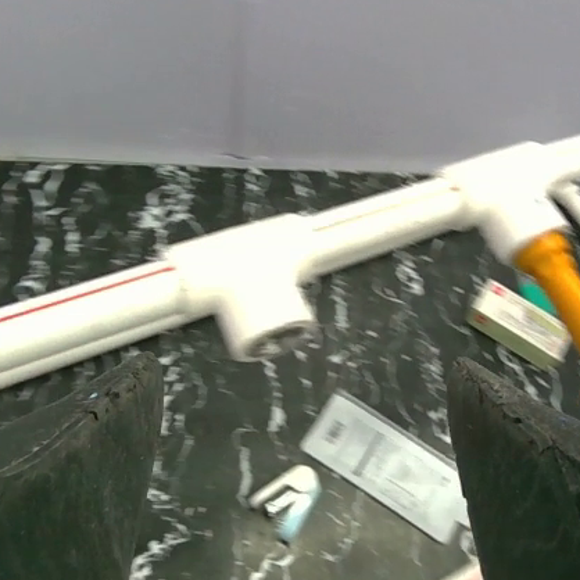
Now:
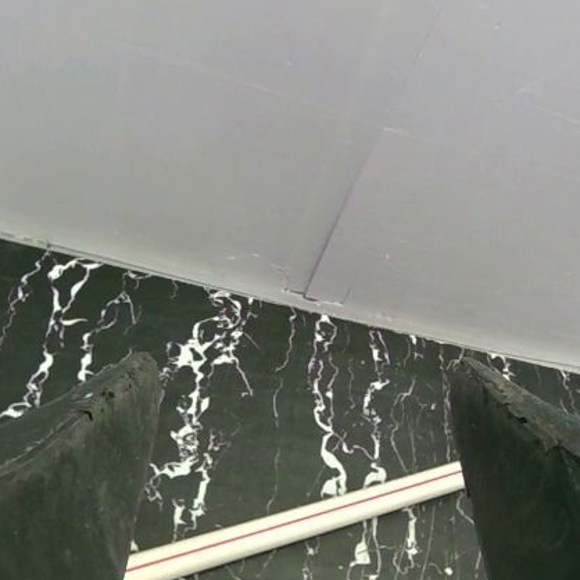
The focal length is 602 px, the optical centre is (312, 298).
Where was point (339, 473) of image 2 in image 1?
hidden
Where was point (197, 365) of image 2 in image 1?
[158, 225]
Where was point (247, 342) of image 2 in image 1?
[195, 200]
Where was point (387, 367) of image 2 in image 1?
[313, 199]
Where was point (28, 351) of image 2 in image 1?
[24, 239]
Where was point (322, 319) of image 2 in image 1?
[253, 172]
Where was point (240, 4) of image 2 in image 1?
out of view
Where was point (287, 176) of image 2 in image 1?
[190, 58]
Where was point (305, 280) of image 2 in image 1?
[232, 143]
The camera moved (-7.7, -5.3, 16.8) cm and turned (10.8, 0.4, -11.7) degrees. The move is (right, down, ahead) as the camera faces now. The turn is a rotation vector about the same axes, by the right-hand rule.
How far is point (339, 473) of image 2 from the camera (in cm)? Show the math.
Same point in image 1: hidden, so can't triangulate
Depth by eye ≈ 55.0 cm
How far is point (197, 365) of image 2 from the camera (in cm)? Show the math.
Same point in image 1: (158, 225)
Lens distortion: small
Without the rotation = (158, 225) rotated by (-10.8, -0.4, 11.7) degrees = (161, 308)
Shift in y = 308 - 365 = -57 px
Pixels from centre = 308 - 298 = 10 px
Depth = (focal length × move down - pixels from centre × move ahead) / shift = (602 × (-5.3) - 10 × 16.8) / (-57) = (-3190.6 - 168) / (-57) = -3358.6 / (-57) = 58.9 cm
